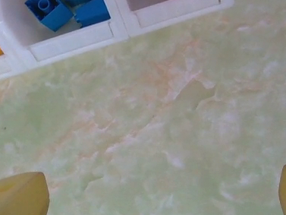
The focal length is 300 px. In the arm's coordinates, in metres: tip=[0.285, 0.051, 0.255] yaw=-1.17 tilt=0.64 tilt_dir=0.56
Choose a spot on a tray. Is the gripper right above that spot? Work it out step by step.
Tray: at (178, 11)
Going straight down, the gripper lands at: (188, 141)
Error right in the picture ≈ -0.004 m
Error up in the picture ≈ 0.137 m
Picture right, in the arm's axes = (cos(yaw), sin(yaw)) = (cos(-1.17), sin(-1.17)) = (0.390, -0.921)
Picture up, in the arm's axes = (-sin(yaw), cos(yaw)) = (0.921, 0.390)
Move = error right · picture right + error up · picture up = -0.004 · (0.390, -0.921) + 0.137 · (0.921, 0.390) = (0.125, 0.057) m
Goal = tip + move = (0.285, 0.051) + (0.125, 0.057) = (0.410, 0.108) m
Distance to move = √(0.125² + 0.057²) = 0.137 m
Lined up (within 0.02 m)? 0.137 ≥ 0.02, so no
